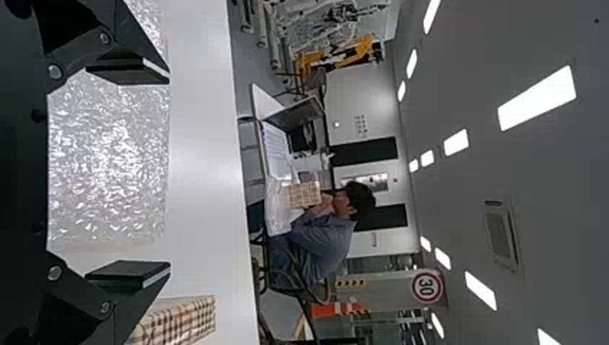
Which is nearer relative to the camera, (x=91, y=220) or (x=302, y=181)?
(x=91, y=220)

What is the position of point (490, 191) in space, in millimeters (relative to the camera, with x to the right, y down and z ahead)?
(2369, 274, 4056)

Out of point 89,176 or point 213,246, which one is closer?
point 89,176

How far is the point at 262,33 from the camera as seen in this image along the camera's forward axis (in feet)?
13.03

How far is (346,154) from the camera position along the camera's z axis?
7671 millimetres

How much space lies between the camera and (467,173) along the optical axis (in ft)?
15.76

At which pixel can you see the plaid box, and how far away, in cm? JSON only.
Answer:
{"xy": [180, 322], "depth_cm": 22.2}

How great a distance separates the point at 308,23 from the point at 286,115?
4192 millimetres

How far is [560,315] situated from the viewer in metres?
2.86

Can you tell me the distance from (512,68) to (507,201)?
4.913ft

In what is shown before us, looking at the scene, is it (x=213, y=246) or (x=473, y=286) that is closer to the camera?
(x=213, y=246)

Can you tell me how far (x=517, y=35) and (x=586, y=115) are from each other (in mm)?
1195

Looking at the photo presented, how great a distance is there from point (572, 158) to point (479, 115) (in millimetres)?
1824

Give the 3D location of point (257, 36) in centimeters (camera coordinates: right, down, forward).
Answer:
(-64.3, -167.8, 388.1)

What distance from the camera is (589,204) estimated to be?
7.574 ft

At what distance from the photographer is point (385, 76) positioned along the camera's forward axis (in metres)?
7.38

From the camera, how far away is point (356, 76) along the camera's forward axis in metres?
7.43

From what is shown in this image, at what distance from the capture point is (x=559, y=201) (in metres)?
2.66
